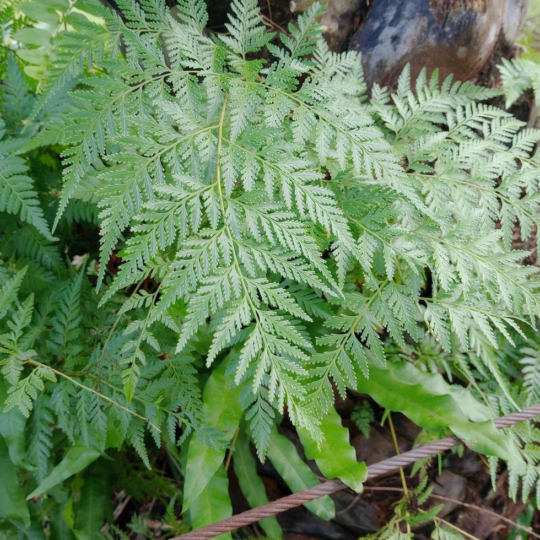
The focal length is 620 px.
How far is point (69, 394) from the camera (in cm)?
57.6
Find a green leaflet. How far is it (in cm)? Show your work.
Pixel: (434, 406)
Edge pixels: (356, 368), (522, 461)
Apparent span = √((522 - 356)² + (461 - 368)²) = 190 px
Real span ≈ 17.0 cm
Depth = focal length · real span / apparent span = 620 · 17.0 / 190 = 55.5 cm
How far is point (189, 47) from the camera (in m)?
0.490
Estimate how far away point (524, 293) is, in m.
0.506
